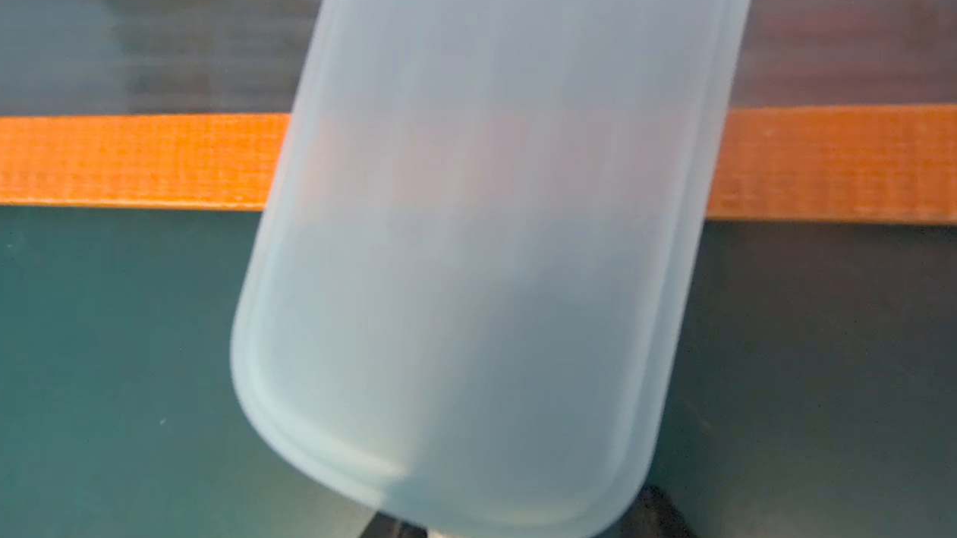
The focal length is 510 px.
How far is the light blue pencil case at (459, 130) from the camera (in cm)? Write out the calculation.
Actual span: about 8.0 cm
Edges: (298, 90), (709, 192)
Span in the image = sqrt((709 - 298)^2 + (192 - 90)^2) = 423 px
Distance from the camera = focal length * actual span / span in the image = 510 * 8.0 / 423 = 9.6 cm
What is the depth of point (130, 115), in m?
0.123
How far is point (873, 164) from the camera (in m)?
0.098
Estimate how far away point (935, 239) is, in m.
0.111
